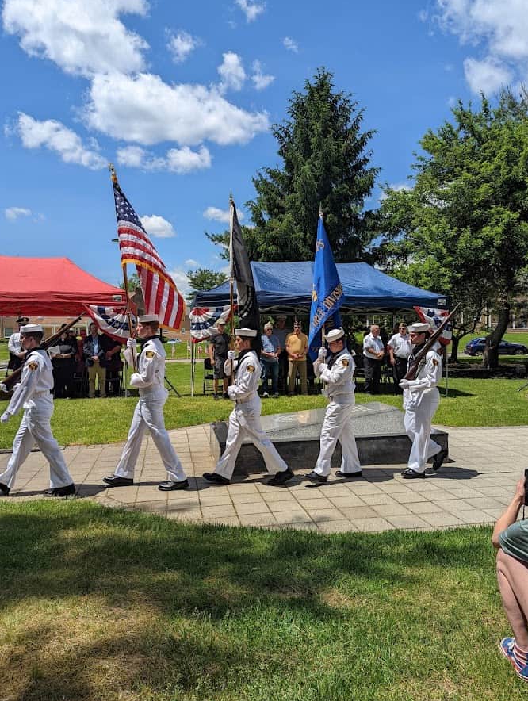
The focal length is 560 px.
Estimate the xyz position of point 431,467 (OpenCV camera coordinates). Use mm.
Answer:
(2376, 1655, 7914)

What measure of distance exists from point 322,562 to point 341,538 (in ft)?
2.09

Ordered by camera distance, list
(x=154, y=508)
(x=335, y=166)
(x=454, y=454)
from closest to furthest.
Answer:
(x=154, y=508), (x=454, y=454), (x=335, y=166)

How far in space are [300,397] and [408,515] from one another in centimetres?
908

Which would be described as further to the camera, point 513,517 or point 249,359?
point 249,359

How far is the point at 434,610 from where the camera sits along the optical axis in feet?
12.0

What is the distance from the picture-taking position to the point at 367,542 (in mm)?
4844

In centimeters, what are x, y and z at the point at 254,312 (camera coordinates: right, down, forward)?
(-13, -52, 775)

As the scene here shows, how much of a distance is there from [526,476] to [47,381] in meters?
5.39

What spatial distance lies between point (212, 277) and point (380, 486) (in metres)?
37.2

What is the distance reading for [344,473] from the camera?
7.36 meters

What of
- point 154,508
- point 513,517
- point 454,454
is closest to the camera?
point 513,517

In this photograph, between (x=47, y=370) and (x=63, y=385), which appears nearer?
(x=47, y=370)

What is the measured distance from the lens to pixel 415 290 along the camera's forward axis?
16454 millimetres

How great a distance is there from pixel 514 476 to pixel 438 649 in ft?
15.9

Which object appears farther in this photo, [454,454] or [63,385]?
[63,385]

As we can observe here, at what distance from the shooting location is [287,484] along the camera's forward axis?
7.07 m

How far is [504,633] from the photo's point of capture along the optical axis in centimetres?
338

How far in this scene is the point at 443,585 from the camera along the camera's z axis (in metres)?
4.00

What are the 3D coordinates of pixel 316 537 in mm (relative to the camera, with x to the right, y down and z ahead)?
(469, 1657, 4975)

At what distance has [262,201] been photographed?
30559mm

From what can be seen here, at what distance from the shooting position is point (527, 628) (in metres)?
3.01

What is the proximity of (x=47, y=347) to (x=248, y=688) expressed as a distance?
552cm
